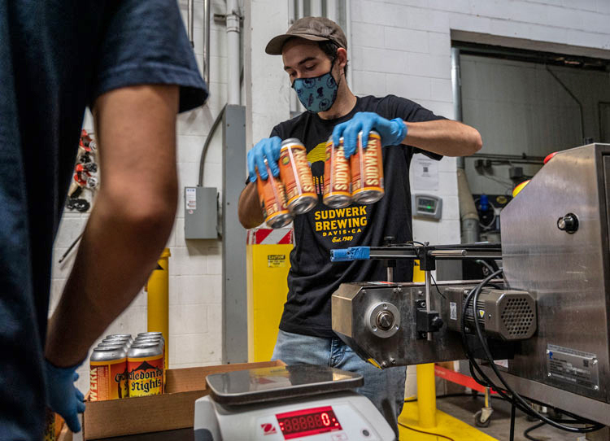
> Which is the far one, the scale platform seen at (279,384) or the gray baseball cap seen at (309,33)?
The gray baseball cap
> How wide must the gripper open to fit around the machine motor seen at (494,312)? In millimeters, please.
88 mm
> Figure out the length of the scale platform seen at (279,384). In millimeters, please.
254 mm
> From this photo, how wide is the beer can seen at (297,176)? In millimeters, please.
58 mm
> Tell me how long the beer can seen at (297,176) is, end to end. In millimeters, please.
147 mm
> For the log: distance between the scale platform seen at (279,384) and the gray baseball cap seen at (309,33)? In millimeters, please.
1013 mm
